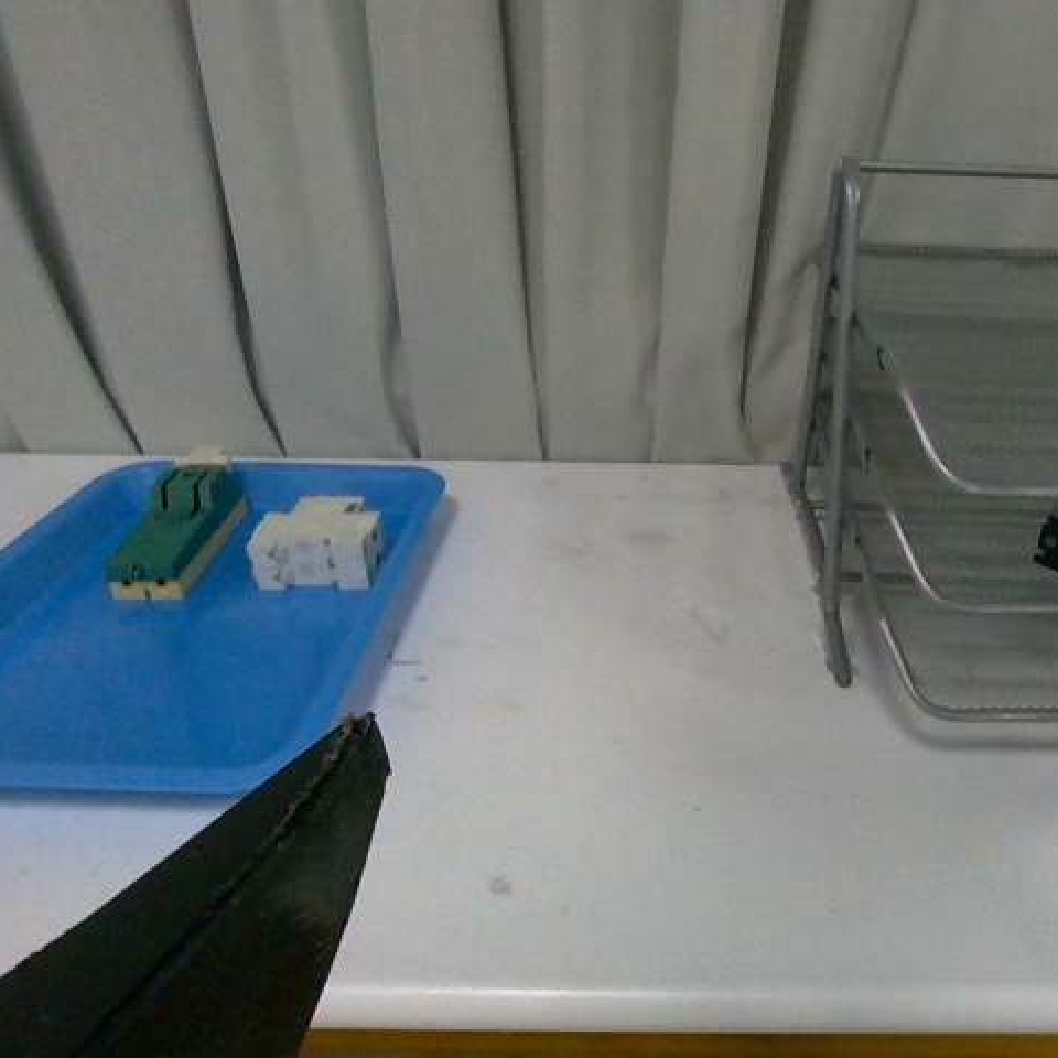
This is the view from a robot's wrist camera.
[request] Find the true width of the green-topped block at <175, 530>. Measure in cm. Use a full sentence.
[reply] The green-topped block at <175, 530> measures 5.6 centimetres across.
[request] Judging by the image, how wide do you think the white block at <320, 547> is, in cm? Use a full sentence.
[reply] The width of the white block at <320, 547> is 8.5 centimetres.
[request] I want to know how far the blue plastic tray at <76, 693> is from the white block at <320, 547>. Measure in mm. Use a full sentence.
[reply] Taking depth into account, the blue plastic tray at <76, 693> and the white block at <320, 547> are 158 millimetres apart.
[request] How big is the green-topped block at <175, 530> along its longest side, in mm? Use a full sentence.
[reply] The longest measurement of the green-topped block at <175, 530> is around 116 millimetres.
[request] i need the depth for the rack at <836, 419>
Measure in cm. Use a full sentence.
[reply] The rack at <836, 419> sits 51.1 centimetres from the camera.
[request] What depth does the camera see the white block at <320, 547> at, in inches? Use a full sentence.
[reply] In this image, the depth of the white block at <320, 547> is roughly 22.3 inches.
